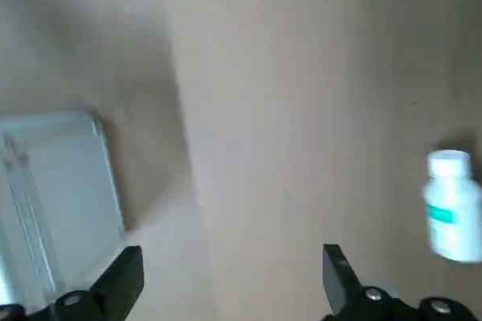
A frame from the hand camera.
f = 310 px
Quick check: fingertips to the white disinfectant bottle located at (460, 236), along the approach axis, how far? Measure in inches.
4.9
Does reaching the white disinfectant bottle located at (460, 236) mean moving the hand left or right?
right
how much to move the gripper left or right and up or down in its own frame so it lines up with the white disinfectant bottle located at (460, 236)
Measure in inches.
7.9 right, 1.9 down
